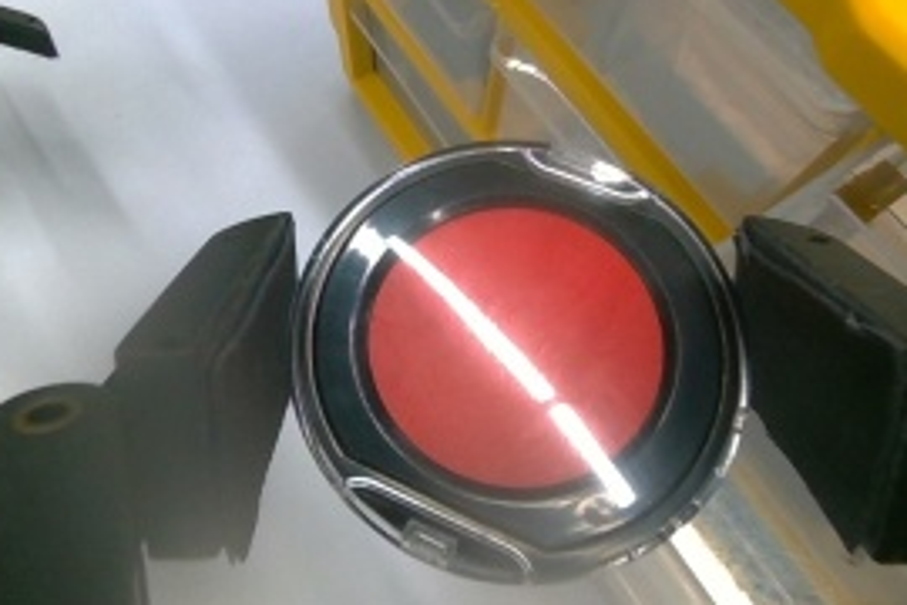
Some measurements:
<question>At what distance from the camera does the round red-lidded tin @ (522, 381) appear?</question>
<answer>Around 8.4 centimetres.</answer>
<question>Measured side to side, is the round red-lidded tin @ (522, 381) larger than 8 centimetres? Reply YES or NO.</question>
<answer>NO.</answer>
